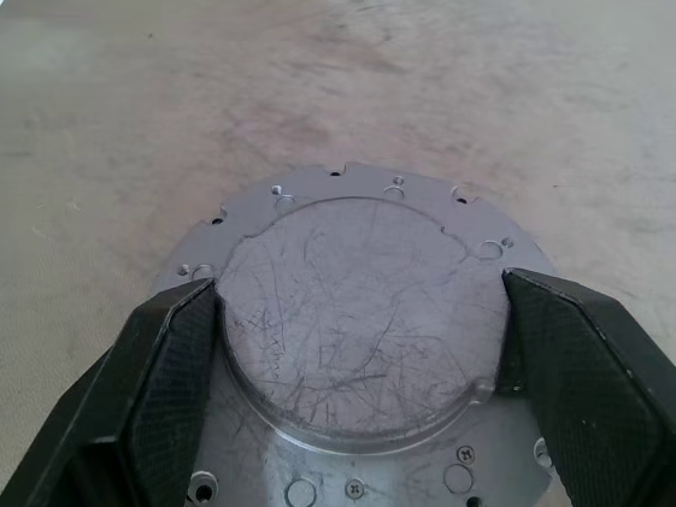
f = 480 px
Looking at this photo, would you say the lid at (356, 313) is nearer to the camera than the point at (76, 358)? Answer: Yes
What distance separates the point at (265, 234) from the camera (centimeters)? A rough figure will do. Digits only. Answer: 11
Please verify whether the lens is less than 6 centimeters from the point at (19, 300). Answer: No
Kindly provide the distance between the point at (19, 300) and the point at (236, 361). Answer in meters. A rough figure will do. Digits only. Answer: 0.08
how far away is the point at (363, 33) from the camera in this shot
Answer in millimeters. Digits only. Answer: 225
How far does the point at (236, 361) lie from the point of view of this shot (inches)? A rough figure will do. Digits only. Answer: 4
